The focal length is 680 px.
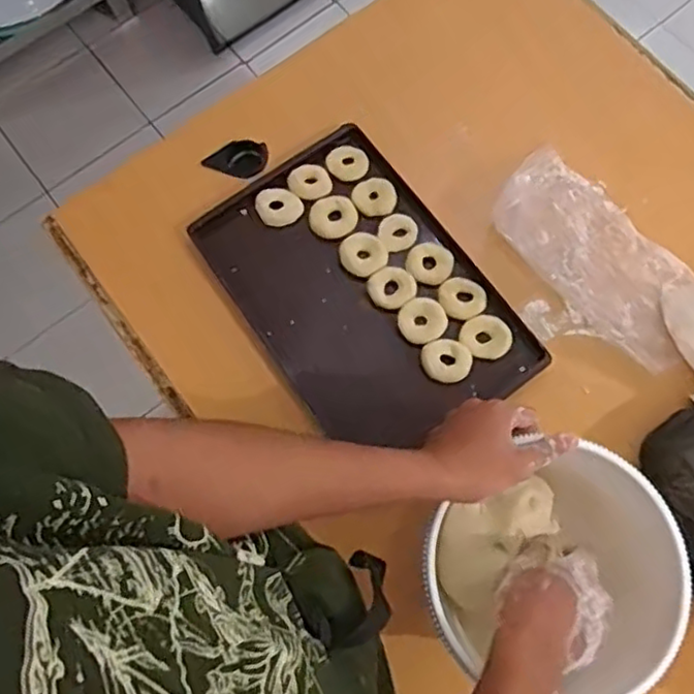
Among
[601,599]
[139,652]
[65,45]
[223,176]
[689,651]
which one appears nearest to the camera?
[139,652]

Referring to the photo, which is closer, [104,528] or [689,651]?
[104,528]

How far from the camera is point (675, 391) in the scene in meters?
0.727

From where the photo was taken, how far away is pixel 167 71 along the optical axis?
64.37 inches

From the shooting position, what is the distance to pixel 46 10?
1.496 meters

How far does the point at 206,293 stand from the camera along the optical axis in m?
0.798

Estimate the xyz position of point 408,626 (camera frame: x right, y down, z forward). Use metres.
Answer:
(0.061, 0.267, 0.686)

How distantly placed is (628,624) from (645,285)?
1.168 ft

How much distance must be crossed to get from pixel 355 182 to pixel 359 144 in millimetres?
49

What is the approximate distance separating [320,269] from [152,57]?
3.749ft

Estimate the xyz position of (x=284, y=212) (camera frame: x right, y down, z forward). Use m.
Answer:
(-0.073, -0.162, 0.791)

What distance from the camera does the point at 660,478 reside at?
2.226ft

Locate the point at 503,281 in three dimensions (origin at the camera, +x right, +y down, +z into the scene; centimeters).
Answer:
(18.0, -7.8, 77.2)

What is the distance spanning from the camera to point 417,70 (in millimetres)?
813

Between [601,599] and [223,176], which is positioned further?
[223,176]

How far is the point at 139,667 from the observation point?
292 mm

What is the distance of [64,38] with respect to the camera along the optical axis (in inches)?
62.28

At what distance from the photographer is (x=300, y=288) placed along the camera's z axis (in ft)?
2.570

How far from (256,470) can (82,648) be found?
19.1 centimetres

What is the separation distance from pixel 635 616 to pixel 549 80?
597 mm

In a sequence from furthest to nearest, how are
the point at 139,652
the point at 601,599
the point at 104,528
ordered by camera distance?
the point at 601,599 → the point at 104,528 → the point at 139,652

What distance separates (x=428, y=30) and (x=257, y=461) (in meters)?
0.599

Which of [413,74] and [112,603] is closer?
[112,603]
